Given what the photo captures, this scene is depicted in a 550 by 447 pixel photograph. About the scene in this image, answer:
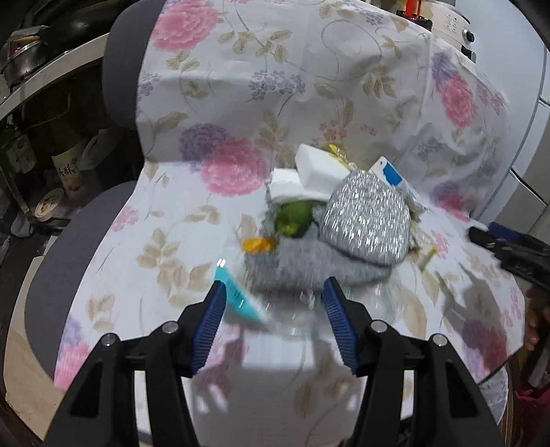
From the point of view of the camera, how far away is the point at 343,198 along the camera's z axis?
22.7 centimetres

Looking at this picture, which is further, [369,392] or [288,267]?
[288,267]

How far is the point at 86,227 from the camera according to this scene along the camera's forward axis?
228mm

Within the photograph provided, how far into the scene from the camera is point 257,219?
0.28 meters

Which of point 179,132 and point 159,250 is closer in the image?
point 159,250

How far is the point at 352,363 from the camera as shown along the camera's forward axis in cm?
6.6

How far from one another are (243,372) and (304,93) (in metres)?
0.33

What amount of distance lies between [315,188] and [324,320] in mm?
150

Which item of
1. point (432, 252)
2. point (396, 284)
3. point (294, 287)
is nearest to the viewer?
point (294, 287)

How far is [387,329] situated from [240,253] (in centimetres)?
18.6

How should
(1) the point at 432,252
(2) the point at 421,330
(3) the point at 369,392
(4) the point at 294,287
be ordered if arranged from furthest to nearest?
(1) the point at 432,252 > (2) the point at 421,330 > (4) the point at 294,287 > (3) the point at 369,392

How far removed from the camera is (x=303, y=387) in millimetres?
138

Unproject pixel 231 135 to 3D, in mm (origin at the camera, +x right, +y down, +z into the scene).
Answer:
(-64, -131, 302)

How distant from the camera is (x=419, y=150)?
32.6 cm

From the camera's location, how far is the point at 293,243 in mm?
207

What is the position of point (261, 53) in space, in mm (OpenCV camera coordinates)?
(-18, -228, 229)

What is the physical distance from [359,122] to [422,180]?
0.632 ft

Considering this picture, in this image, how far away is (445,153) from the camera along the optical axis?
1.051ft

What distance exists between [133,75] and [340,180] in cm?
33.9

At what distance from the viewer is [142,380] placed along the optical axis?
0.12 meters

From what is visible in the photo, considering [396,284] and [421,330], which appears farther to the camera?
[396,284]

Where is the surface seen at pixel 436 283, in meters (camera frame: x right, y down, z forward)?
(0.216, 0.077, 0.227)

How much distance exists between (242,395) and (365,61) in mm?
415
